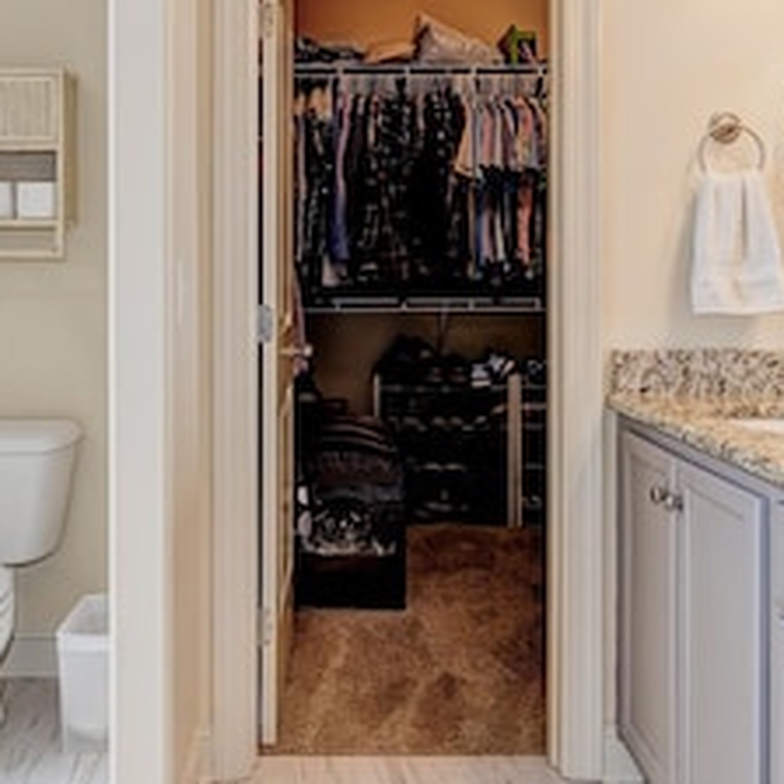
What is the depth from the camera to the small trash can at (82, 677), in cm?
226.4
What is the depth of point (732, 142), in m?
2.254
